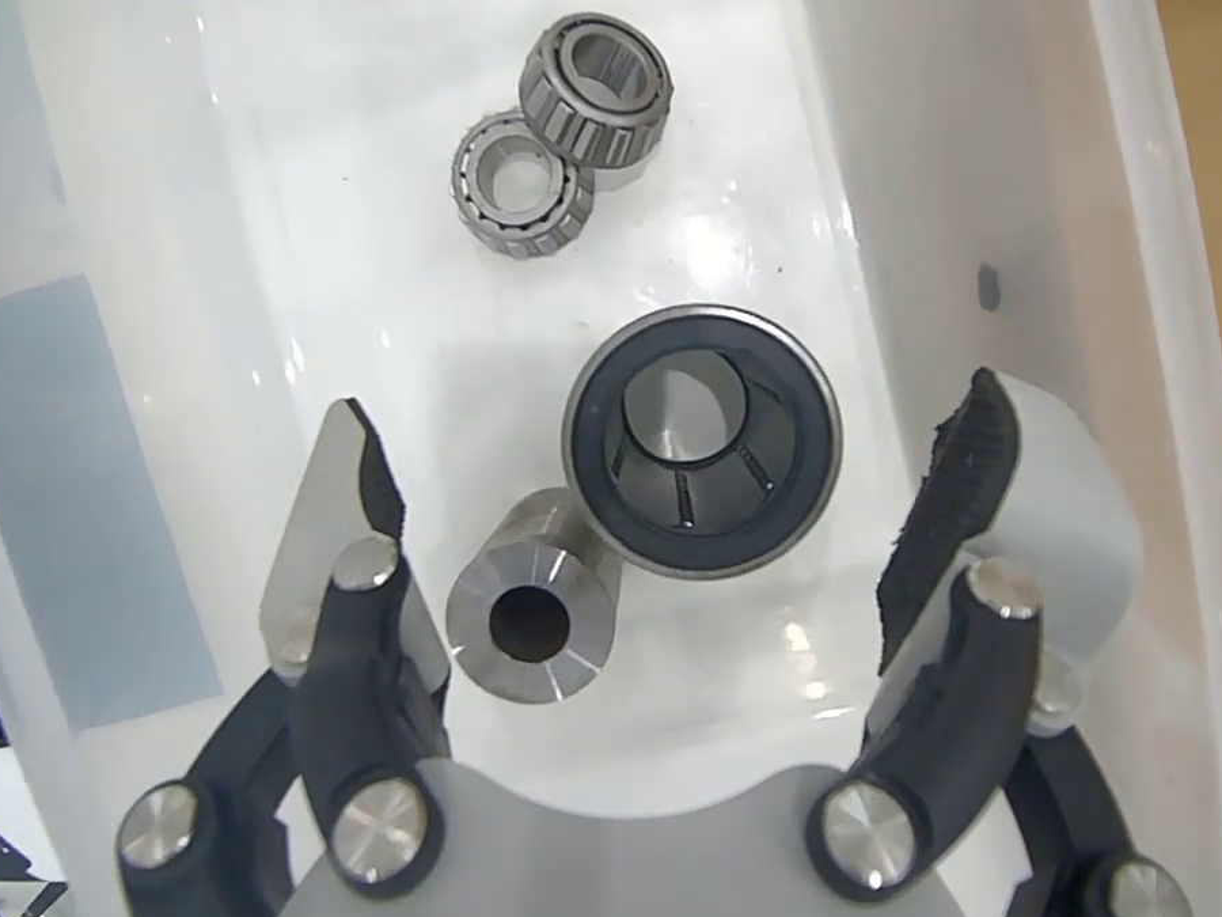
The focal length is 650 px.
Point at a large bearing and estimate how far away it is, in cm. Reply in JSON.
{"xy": [595, 86], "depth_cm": 15.2}
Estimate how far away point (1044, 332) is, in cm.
11.5
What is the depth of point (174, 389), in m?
0.187
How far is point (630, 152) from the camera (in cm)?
16.1
